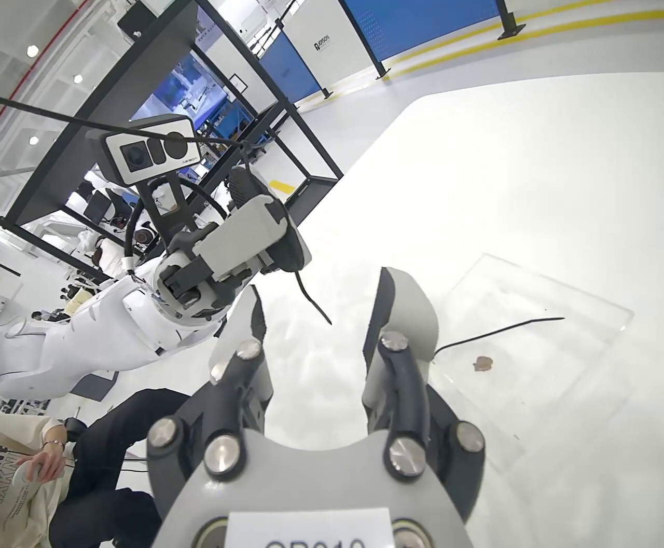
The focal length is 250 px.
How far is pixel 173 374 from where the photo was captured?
1.851m

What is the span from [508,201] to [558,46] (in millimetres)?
1950

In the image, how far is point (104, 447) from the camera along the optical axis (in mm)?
777

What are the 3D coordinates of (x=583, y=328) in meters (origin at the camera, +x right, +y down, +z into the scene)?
(0.181, 0.030, 0.158)

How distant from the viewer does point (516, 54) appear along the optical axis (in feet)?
4.467

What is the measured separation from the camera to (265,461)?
6.2cm

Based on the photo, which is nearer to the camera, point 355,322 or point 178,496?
point 178,496

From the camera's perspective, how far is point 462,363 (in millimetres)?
197

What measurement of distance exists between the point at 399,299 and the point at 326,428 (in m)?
0.210

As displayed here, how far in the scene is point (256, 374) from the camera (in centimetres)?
8.4

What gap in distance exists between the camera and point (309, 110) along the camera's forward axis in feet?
12.838

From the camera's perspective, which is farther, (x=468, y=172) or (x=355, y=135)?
(x=355, y=135)

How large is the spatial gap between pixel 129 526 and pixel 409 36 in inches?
140.64

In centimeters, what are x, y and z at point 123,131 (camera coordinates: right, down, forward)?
(-12.2, -9.4, 14.2)

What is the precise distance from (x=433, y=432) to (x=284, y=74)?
16.248ft

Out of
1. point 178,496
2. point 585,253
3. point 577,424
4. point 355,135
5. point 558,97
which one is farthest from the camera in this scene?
point 355,135

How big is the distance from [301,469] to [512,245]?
254 mm

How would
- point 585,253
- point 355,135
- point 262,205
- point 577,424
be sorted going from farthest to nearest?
point 355,135
point 585,253
point 577,424
point 262,205

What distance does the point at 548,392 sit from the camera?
15.5 centimetres

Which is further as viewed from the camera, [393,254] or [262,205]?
[393,254]

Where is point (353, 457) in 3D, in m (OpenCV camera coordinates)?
(0.008, 0.044, 0.062)

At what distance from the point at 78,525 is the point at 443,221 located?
1.118m

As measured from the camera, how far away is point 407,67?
230.9 centimetres
